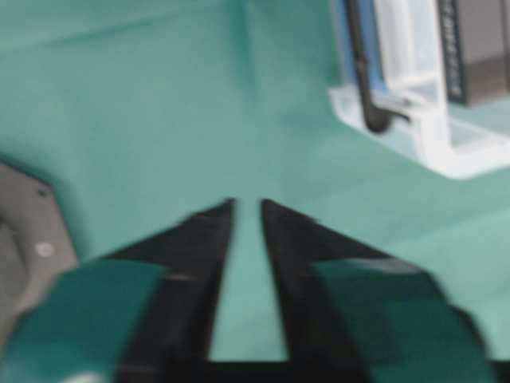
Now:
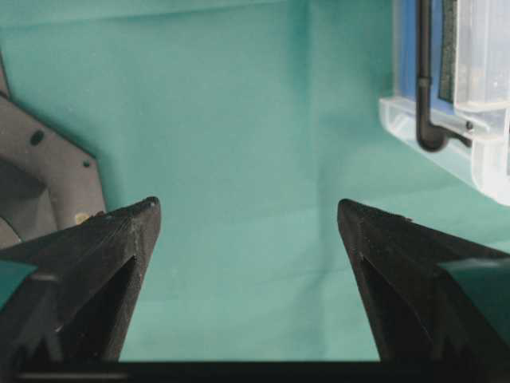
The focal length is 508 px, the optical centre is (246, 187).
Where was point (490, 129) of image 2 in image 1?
[425, 103]
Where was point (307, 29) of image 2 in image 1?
[246, 29]
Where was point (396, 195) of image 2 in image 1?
[362, 183]
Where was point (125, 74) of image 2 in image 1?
[68, 96]
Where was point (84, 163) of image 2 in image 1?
[39, 192]
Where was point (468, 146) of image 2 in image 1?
[410, 123]
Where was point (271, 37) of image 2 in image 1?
[211, 42]
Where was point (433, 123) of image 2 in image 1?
[378, 105]
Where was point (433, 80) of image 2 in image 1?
[370, 63]
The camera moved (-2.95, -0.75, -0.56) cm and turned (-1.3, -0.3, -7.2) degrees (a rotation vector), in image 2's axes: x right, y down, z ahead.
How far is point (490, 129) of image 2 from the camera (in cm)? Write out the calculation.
Same point in image 1: (425, 103)
Lens distortion: small
Corrected for the turn = (425, 103) rotated by (1.3, 0.3, 7.2) degrees = (439, 114)
Parallax in x = 439 - 490 = -51 px
Pixels from centre = 439 - 246 = 193 px
Depth = (focal length * move right - pixels from centre * move ahead) / parallax = (508 * (-2.95) - 193 * (-0.56)) / (-51) = (-1498.6 - (-108.08)) / (-51) = -1390.52 / (-51) = 27.3 cm
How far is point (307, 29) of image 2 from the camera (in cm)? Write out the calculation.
Same point in image 1: (246, 29)
Lens distortion: small
Corrected for the turn = (246, 29) rotated by (1.3, 0.3, 7.2) degrees = (269, 18)
Parallax in x = 269 - 307 = -38 px
Pixels from centre = 269 - 246 = 23 px
Depth = (focal length * move right - pixels from centre * move ahead) / parallax = (508 * (-2.95) - 23 * (-0.56)) / (-38) = (-1498.6 - (-12.88)) / (-38) = -1485.72 / (-38) = 39.1 cm
